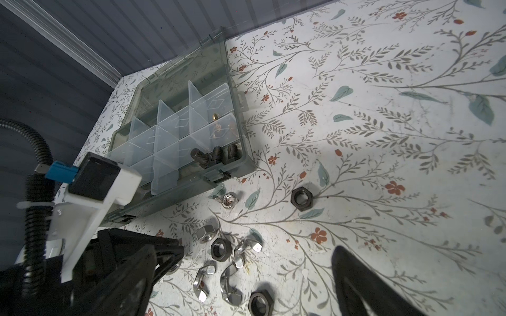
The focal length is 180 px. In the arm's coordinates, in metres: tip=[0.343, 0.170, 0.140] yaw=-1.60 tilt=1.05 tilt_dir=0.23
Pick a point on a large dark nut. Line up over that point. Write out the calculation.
Large dark nut: at (301, 193)
Spot straight below the gripper: (293, 262)
Gap right in the picture: about 0.019 m
Gap up in the picture: about 0.069 m
Picture right, in the arm's axes = (cos(yaw), sin(yaw)) = (cos(-1.60), sin(-1.60)) = (-0.029, -1.000)
Picture up, in the arm's axes = (-sin(yaw), cos(yaw)) = (1.000, -0.029)
Move = gap right * picture right + gap up * picture up = 0.019 * (-0.029, -1.000) + 0.069 * (1.000, -0.029) = (0.068, -0.021) m
Target = tip + move = (0.343, 0.170) + (0.068, -0.021) = (0.411, 0.149) m
Length of the move = sqrt(0.068^2 + (-0.021)^2) = 0.071 m
Lined up before moving (within 0.02 m)? 0.071 >= 0.02, so no
